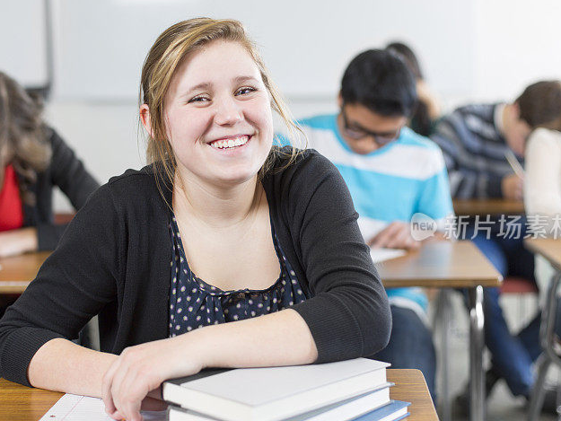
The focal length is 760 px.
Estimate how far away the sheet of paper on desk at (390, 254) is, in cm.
207.6
